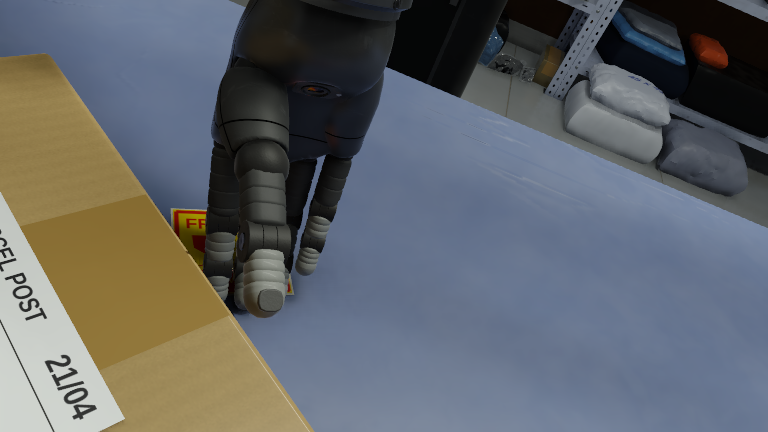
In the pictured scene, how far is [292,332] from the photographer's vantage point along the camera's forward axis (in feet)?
0.96

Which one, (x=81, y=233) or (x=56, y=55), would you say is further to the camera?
(x=56, y=55)

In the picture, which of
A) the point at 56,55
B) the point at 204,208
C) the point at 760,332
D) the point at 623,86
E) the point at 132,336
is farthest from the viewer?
the point at 623,86

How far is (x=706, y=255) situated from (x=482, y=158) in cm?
18.5

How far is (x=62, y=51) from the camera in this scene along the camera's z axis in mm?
389

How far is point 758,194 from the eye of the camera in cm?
232.7

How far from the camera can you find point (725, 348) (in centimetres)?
39.0

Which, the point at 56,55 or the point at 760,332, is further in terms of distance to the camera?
the point at 760,332

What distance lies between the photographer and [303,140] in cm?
26.5

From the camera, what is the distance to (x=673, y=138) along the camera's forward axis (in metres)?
2.17

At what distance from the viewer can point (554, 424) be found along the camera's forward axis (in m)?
0.30

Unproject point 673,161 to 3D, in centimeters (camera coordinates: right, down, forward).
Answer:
(101.8, -19.2, 214.9)

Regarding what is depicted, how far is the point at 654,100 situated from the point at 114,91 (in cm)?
206.7

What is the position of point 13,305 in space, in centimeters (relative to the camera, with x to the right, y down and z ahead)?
(-8.6, 2.1, 14.1)

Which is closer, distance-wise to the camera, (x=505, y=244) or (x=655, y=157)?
(x=505, y=244)

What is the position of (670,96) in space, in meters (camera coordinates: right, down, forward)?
(1.068, -0.446, 2.278)

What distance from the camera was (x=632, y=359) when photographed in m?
0.35

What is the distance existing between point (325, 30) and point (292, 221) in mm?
113

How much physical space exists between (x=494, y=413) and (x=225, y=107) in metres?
0.19

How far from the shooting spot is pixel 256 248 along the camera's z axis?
0.641 ft

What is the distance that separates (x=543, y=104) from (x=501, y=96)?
0.591 feet

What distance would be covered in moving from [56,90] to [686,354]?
362mm

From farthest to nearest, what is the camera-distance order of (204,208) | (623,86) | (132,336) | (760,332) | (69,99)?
(623,86) > (760,332) > (204,208) > (69,99) > (132,336)
